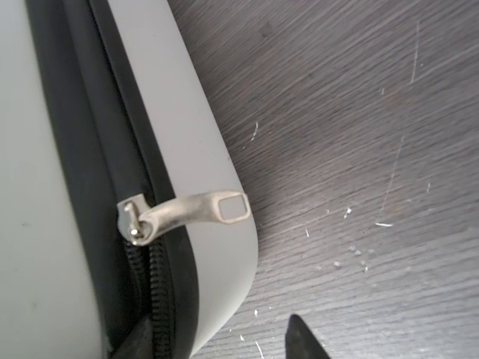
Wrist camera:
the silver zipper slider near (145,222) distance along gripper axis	1 cm
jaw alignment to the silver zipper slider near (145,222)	2 cm to the left; 3 cm up
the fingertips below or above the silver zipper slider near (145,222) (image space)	below
